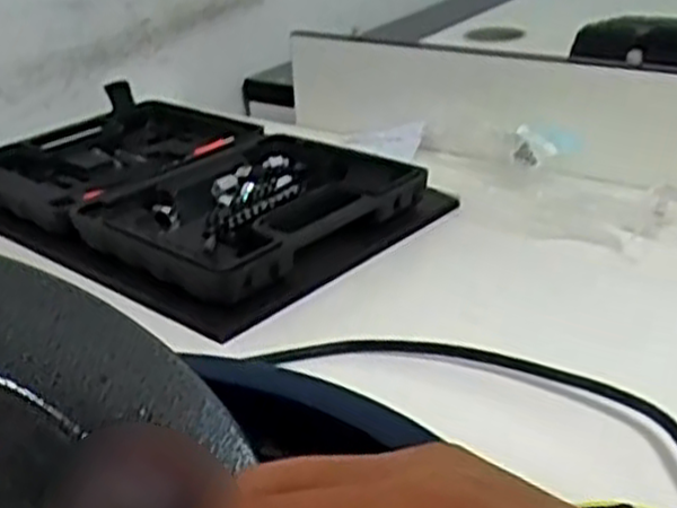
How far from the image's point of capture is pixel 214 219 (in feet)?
1.888

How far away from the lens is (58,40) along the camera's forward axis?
80.7 centimetres

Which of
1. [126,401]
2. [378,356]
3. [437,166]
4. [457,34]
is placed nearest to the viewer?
[126,401]

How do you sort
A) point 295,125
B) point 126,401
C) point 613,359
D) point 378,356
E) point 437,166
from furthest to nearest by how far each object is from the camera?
point 295,125, point 437,166, point 613,359, point 378,356, point 126,401

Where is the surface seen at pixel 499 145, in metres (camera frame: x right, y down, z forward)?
(0.132, -0.089, 0.706)

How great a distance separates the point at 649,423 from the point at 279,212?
0.267m

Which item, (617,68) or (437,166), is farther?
(437,166)

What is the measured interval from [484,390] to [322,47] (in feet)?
1.432

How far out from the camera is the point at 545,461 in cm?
43.9

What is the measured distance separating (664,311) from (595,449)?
0.226 metres

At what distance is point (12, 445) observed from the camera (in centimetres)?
23.7

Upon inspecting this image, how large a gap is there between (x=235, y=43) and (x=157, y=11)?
150 millimetres

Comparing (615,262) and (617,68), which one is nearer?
(615,262)

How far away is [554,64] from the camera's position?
27.61 inches

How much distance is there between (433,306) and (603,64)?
22.8 centimetres

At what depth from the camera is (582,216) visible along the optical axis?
2.015ft

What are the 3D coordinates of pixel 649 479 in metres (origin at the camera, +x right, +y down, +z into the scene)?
(0.146, 0.106, 0.405)

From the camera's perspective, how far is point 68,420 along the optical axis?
25.1cm

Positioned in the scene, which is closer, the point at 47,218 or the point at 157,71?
the point at 47,218

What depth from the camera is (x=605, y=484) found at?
414mm

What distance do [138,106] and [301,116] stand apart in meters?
0.159

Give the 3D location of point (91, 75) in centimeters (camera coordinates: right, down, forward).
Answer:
(-24.1, -17.5, 83.5)

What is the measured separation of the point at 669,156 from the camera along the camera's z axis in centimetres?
74.0
